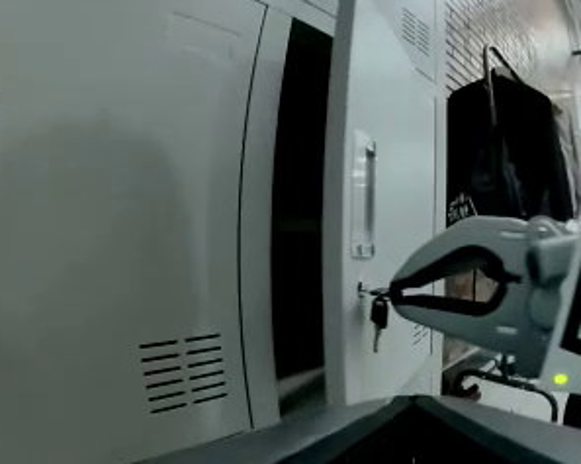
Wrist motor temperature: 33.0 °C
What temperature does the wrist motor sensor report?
33.0 °C
How far is the surface at (405, 40) located from the pale grey locker door near (386, 116)? Answer in a sentence.
Measured in 3D, the distance from the surface at (405, 40) to the pale grey locker door near (386, 116) is 25 cm.
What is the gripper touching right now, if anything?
The gripper's jaws are closed on a key in the lock.
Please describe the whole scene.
A gripper reaches in from the right towards pale metal lockers, one of which has its door partly open. The open door has an upright handle, with a lock and a key below it. Something dark hangs in the background on the right, in front of a light wall with a brick-like pattern.
Could you check if the key near (378, 316) is closer to the camera than 10 cm? Answer yes or no.
No
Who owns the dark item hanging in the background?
The photo can't tell me that.
